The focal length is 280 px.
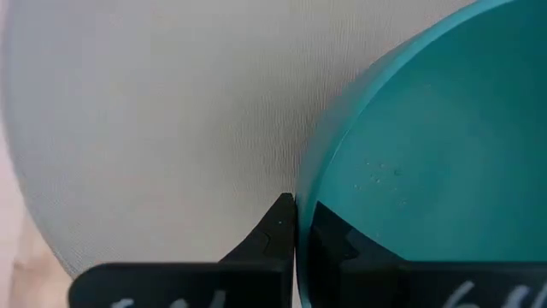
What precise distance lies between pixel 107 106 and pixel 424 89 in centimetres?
15.5

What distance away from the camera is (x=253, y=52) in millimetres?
149

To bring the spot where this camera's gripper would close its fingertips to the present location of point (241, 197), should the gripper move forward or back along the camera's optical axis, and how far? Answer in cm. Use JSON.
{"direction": "forward", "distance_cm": 5.5}

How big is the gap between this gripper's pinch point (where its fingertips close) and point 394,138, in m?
0.053

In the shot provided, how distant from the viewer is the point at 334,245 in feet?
0.214

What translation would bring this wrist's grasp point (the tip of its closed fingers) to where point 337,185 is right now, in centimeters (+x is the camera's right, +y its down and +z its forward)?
(1.8, -0.6, 1.1)

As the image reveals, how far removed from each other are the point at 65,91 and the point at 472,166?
208mm

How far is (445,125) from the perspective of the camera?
0.409 feet

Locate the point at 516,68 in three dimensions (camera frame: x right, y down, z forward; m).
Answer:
(0.101, -0.036, 0.112)

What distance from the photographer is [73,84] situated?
0.141 meters

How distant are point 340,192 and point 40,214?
0.163 meters

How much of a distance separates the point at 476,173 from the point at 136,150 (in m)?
0.176

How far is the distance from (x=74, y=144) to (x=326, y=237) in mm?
145

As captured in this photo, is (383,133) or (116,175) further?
(116,175)

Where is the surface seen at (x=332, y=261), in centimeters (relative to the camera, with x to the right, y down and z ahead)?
(1.4, 2.4, 6.4)

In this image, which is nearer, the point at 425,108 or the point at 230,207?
the point at 425,108

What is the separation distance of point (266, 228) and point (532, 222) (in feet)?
0.462

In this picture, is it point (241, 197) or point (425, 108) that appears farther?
point (241, 197)

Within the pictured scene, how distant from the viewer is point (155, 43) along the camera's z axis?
142 millimetres

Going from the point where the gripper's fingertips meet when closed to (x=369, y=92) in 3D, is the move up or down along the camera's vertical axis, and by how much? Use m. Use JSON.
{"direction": "up", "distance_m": 0.036}

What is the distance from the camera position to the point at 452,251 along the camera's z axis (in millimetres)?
135

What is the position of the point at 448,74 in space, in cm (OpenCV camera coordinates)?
(7.4, -3.4, 11.4)

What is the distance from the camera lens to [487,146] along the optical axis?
0.425 feet

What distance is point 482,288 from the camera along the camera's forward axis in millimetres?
35

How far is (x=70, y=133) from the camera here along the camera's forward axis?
0.477 feet
